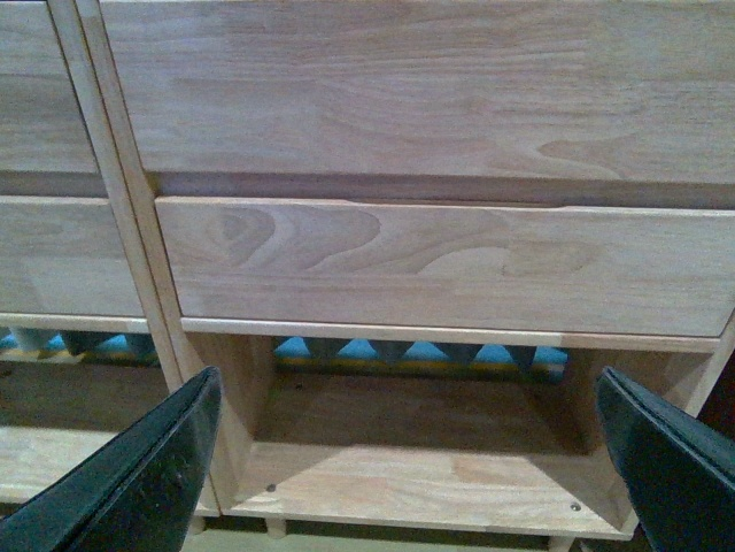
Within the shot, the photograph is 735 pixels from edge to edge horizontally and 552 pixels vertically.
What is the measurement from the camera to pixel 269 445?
752 mm

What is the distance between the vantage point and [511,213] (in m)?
0.394

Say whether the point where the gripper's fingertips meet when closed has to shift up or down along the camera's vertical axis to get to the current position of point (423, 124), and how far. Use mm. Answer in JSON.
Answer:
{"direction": "up", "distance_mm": 144}

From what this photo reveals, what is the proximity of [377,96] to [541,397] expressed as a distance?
2.246 ft

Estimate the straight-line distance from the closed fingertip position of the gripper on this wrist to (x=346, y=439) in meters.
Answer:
0.707

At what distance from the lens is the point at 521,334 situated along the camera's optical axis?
0.459m

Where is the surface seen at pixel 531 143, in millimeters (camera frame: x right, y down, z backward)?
(129, -108, -359)

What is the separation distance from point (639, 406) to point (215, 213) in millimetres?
385

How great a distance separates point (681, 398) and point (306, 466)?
0.523 metres

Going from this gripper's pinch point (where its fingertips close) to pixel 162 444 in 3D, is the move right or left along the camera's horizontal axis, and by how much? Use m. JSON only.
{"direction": "left", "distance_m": 0.042}

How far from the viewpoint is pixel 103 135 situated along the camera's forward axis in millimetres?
375

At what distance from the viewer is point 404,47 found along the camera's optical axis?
0.327 metres

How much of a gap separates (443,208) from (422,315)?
0.116 meters

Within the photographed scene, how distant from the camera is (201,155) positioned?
0.381 meters

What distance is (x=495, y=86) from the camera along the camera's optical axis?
337mm

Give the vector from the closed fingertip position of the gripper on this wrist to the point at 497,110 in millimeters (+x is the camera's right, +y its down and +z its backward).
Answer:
(91, -152, -247)

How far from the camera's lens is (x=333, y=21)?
1.049 ft

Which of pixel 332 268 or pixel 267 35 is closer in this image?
pixel 267 35

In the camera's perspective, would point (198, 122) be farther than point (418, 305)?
No

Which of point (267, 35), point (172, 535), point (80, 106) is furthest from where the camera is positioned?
point (80, 106)

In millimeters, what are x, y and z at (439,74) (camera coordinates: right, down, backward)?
(53, -152, -335)

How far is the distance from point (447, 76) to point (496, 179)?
9.6 cm

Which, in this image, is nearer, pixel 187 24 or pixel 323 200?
pixel 187 24

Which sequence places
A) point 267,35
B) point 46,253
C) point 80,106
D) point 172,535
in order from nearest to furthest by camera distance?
point 172,535, point 267,35, point 80,106, point 46,253

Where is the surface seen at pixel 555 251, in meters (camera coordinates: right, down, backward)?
(0.169, -0.027, -0.411)

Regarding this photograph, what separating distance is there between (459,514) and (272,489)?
27.8 cm

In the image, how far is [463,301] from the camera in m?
0.446
